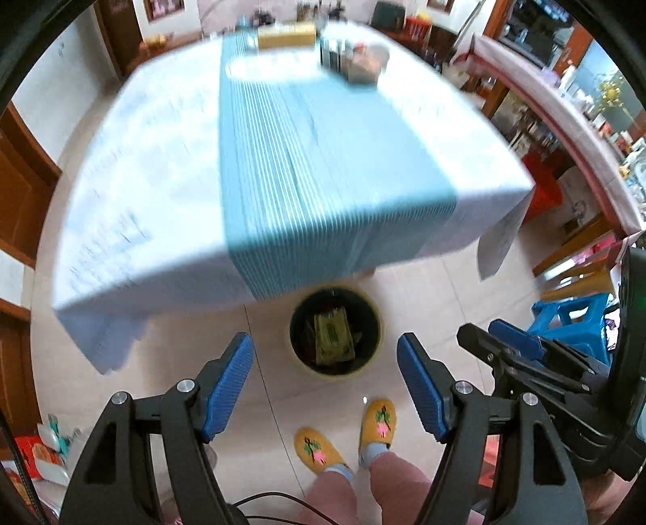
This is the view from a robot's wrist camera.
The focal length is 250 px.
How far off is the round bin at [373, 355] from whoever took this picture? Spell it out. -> fifty-five centimetres
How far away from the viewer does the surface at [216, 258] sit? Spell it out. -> twenty centimetres
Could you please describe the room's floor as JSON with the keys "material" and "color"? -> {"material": "tile", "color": "light beige"}
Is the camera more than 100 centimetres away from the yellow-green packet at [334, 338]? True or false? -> false
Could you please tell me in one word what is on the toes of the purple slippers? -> Yellow
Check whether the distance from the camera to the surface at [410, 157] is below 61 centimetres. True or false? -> true
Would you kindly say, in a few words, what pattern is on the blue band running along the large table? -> Thin parallel stripes
